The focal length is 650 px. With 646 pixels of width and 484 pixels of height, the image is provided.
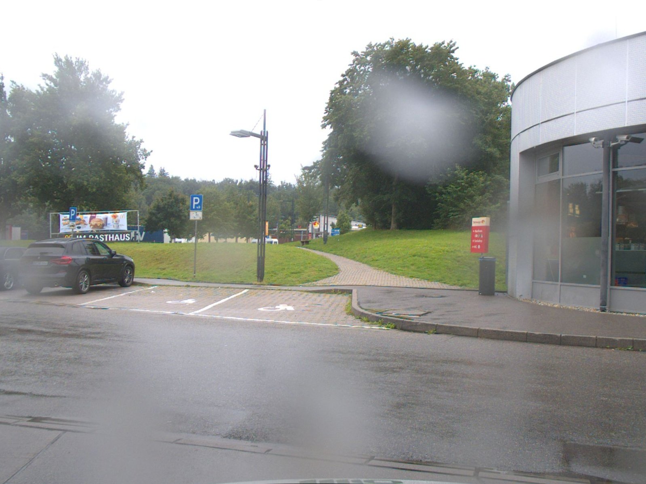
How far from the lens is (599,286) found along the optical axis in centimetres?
1434

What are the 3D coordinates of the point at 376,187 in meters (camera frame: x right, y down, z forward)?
(4.17, -4.05, 50.92)

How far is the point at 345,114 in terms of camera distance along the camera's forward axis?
1695 inches

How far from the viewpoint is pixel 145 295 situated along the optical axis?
64.1 feet

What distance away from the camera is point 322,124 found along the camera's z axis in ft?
152

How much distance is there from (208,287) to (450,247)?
1317 centimetres

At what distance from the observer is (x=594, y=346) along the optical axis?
9915mm

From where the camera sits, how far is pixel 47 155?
50519 mm

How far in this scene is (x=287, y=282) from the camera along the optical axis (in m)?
22.6

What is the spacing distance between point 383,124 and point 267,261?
2166 cm

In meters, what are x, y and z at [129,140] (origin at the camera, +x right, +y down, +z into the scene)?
(-16.63, -8.28, 55.88)

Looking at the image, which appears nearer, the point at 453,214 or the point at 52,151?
the point at 453,214

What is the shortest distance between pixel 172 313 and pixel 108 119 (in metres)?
39.8

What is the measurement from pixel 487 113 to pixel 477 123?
5600 mm

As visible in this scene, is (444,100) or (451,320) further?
(444,100)

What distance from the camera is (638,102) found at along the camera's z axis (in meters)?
13.2

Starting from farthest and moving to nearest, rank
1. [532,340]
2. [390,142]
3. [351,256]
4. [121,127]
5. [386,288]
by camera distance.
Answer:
[121,127] > [390,142] > [351,256] > [386,288] > [532,340]

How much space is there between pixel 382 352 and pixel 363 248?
90.6ft

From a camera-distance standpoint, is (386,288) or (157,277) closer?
(386,288)

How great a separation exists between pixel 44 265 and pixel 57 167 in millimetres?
35270

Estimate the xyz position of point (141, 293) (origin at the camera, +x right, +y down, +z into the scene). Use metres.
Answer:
(-5.64, 1.52, 20.21)

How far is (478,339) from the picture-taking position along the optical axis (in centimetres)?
1048

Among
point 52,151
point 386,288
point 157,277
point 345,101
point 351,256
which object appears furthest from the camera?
point 52,151
